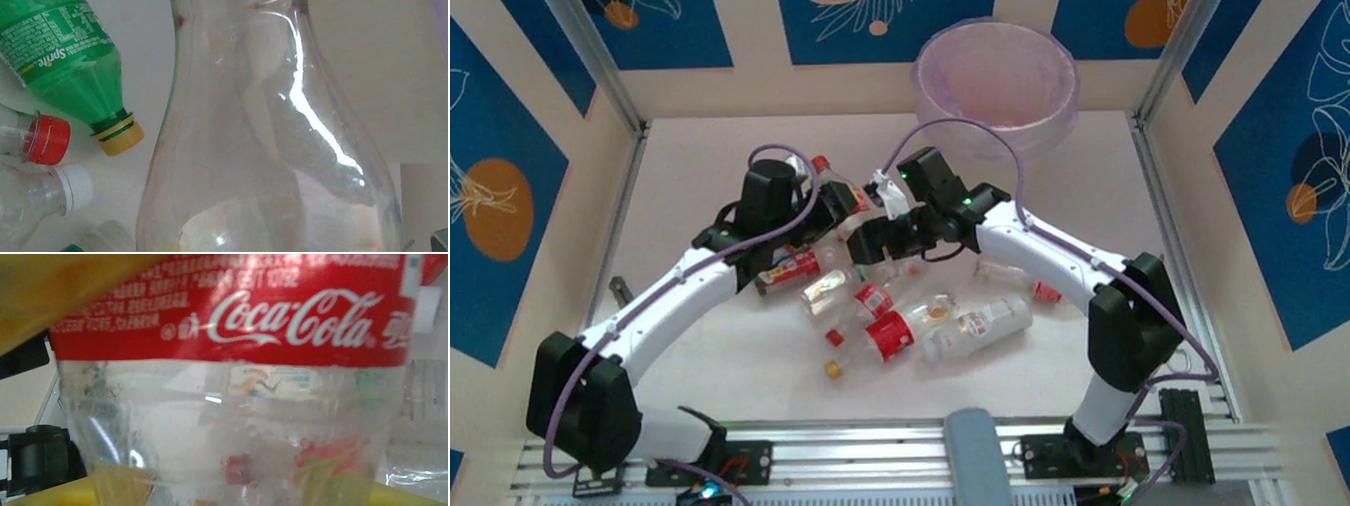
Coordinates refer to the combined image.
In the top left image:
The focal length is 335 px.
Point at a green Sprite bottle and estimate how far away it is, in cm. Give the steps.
Pixel: (59, 53)
Endpoints: (16, 76), (99, 23)
Size in pixels = √((99 - 16)² + (76 - 23)²) = 98 px
Actual size ≈ 5.7 cm
Depth = focal length · actual size / size in pixels = 335 · 5.7 / 98 = 19.5 cm
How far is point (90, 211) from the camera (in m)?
0.246
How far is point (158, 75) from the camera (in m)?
0.302
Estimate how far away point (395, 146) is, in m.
0.294
